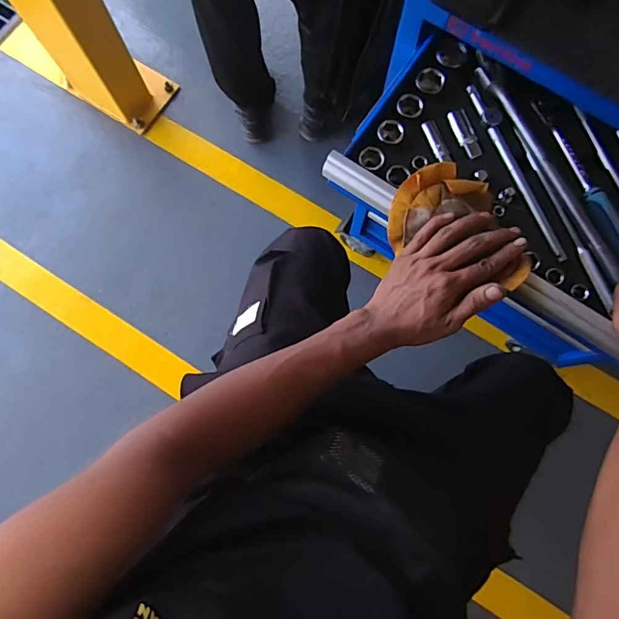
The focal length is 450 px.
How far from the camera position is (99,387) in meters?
1.42

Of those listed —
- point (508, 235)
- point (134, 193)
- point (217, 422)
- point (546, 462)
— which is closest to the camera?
point (217, 422)

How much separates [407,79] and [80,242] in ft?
4.26

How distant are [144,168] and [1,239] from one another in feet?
1.71

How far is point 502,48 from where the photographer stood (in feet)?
1.68

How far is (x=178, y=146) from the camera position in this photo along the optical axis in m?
1.57

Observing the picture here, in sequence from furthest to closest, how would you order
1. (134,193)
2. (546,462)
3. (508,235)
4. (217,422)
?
1. (134,193)
2. (546,462)
3. (508,235)
4. (217,422)

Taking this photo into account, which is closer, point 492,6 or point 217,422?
point 217,422

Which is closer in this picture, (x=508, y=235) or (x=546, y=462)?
(x=508, y=235)

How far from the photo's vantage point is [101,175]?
5.108 feet

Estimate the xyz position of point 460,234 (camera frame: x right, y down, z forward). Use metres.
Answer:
(0.159, -0.079, 0.465)

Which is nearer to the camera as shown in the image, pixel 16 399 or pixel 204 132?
pixel 16 399

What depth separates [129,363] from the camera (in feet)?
4.71

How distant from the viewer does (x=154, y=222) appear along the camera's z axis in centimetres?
150.0

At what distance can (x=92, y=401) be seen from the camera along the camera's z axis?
1416mm

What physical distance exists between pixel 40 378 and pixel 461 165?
54.63 inches

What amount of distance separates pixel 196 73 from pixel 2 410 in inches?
51.13

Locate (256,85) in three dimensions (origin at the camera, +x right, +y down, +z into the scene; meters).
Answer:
(-0.162, -0.690, 1.376)

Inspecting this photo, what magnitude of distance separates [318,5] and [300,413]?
107.0cm

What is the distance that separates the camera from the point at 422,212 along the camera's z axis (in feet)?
1.60

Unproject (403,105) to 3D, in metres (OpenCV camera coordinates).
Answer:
(0.119, -0.259, 0.561)

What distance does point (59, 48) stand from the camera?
146.6cm

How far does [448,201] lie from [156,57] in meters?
1.62
